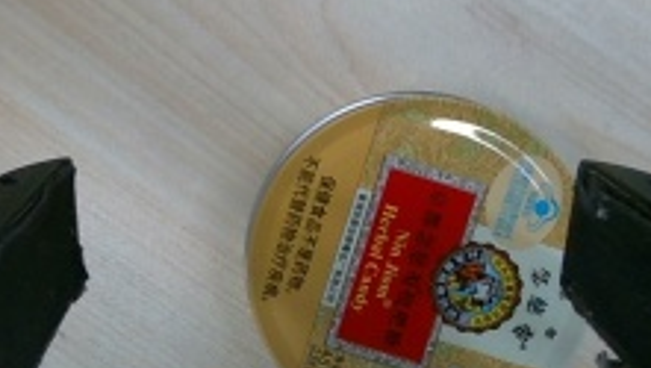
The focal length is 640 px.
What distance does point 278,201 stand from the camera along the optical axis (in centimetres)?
12.8

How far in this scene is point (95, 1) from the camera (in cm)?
14.5

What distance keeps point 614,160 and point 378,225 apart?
64 mm

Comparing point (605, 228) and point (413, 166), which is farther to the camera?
point (413, 166)

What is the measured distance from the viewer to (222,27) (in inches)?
5.80

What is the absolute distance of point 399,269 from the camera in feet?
0.431

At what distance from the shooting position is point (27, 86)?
5.72 inches

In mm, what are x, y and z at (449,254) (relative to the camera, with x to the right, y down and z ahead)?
(24, 14, 132)

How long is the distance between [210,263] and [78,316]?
35mm

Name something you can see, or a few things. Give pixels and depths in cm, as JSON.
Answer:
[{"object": "round gold tin", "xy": [422, 269], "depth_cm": 13.2}]

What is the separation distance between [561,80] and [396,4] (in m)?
0.042

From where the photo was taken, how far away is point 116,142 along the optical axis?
148 mm

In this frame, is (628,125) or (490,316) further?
(628,125)

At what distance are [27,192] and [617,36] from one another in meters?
0.134

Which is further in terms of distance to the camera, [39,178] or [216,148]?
[216,148]

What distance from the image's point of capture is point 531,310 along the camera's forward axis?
13.4 centimetres

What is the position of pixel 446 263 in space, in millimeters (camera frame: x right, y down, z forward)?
(24, 16, 132)

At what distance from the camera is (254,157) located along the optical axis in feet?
0.493
